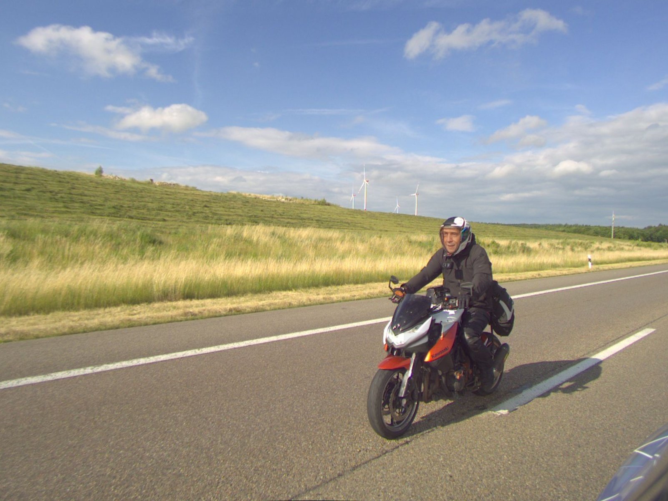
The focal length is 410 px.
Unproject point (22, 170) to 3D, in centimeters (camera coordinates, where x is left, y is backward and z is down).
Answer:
(4284, -5491, -1059)

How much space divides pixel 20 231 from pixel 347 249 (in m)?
19.3

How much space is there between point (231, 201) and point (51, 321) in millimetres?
57603

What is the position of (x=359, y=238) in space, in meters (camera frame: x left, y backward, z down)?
(-2.44, -40.98, -1.19)

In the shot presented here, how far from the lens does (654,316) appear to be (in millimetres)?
9044

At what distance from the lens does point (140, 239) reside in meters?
25.2

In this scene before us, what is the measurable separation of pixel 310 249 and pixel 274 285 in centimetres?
1256

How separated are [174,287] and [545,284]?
13.5 m

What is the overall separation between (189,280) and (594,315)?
10.5 meters

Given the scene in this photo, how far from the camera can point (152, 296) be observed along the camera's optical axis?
11.4m

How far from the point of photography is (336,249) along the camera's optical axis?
32929 mm

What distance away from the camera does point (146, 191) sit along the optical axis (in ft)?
188

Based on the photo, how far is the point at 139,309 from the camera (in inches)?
398

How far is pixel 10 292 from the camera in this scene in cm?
944

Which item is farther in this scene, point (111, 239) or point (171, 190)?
point (171, 190)

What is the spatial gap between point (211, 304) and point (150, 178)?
7334 centimetres

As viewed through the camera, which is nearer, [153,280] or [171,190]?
[153,280]

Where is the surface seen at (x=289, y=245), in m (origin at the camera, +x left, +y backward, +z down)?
(3.14, -28.97, -0.37)

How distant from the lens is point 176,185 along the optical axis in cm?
7786

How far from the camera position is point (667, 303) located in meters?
11.2

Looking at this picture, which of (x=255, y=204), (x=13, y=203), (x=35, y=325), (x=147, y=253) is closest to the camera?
(x=35, y=325)

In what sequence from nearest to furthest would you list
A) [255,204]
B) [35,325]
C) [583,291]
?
[35,325] → [583,291] → [255,204]

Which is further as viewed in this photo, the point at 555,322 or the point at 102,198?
the point at 102,198
